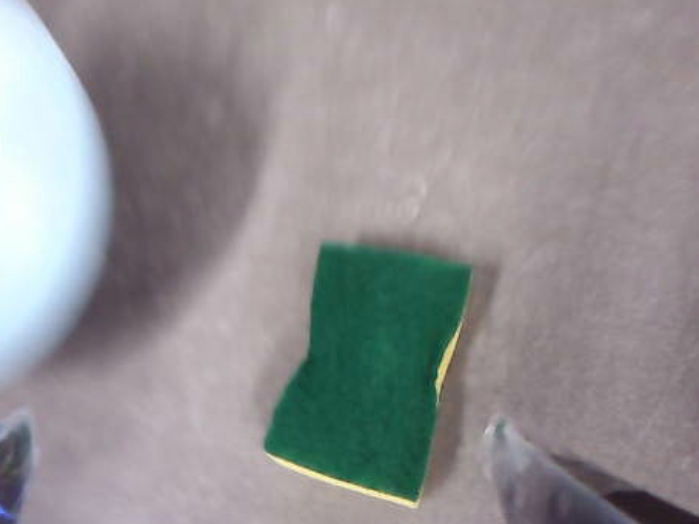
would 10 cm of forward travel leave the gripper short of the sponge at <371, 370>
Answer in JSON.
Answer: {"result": true}
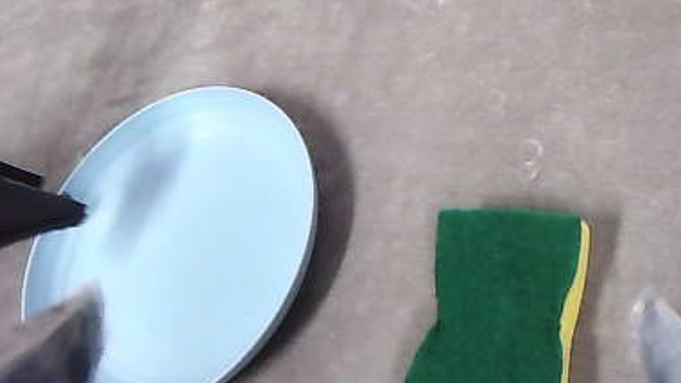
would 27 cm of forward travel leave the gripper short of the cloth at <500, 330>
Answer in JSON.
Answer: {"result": false}
